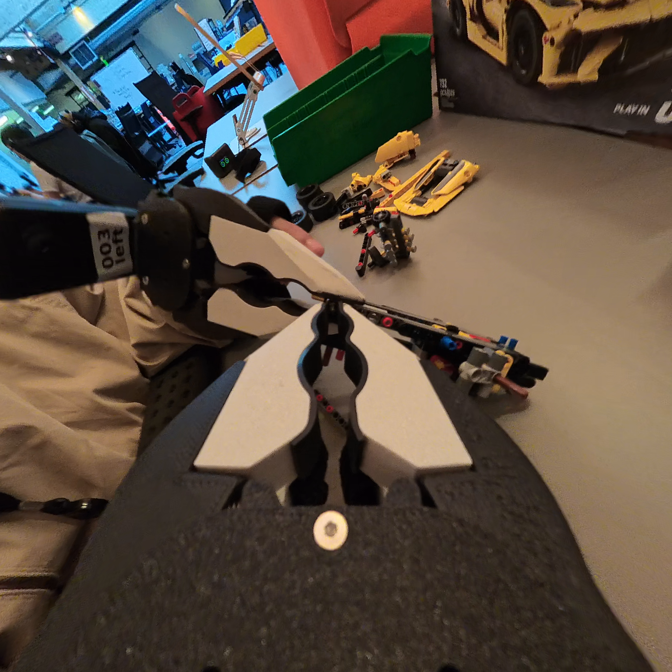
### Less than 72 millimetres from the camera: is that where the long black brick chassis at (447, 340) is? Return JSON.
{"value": false}

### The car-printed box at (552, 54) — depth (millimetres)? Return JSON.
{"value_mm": 303}

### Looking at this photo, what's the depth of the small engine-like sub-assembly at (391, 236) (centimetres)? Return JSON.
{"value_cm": 29.8}

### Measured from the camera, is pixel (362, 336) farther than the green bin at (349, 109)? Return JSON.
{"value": false}

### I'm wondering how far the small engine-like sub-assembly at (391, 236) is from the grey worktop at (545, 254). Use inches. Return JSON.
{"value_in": 5.5}

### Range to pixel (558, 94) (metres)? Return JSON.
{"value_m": 0.319}

